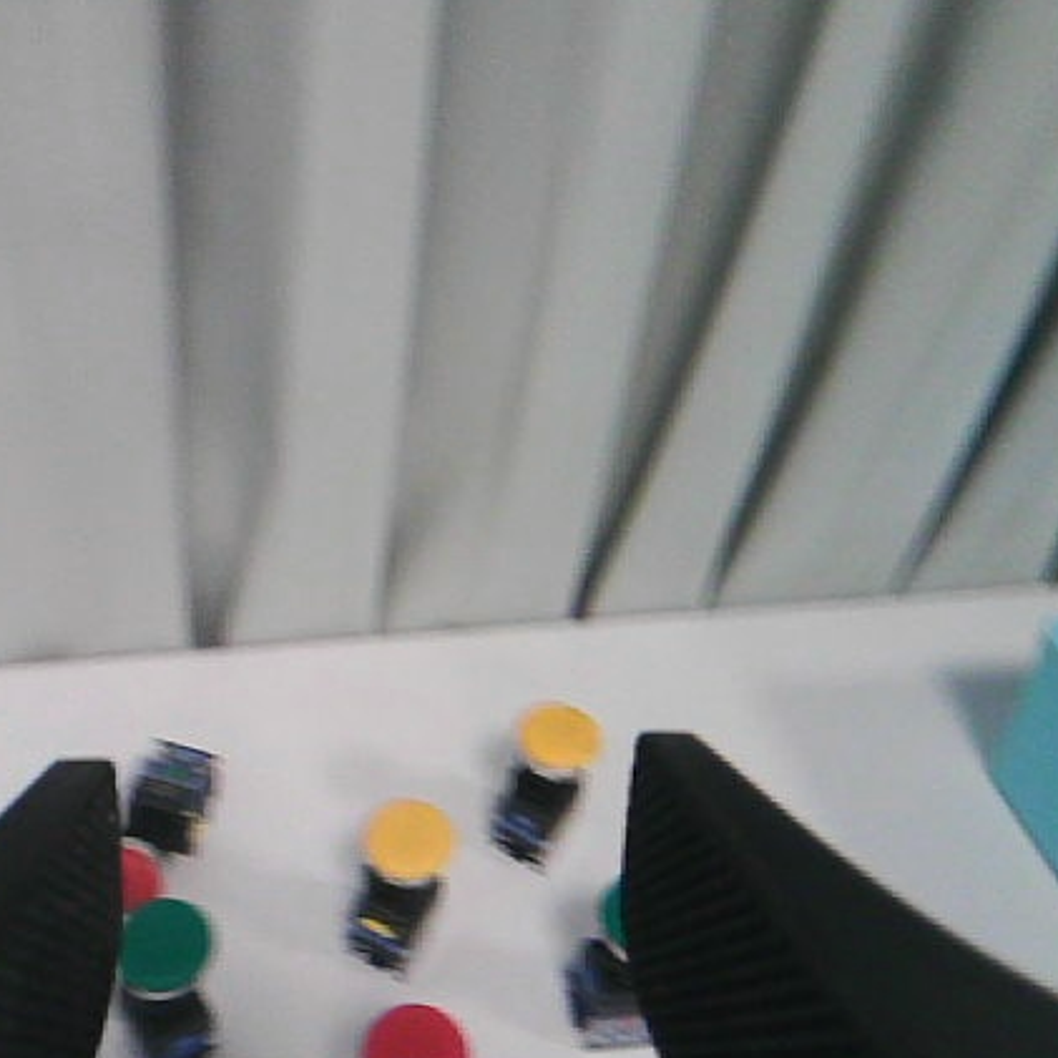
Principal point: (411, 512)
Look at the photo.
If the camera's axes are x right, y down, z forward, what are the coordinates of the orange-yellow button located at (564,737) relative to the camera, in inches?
(2.7, 4.0, 21.7)
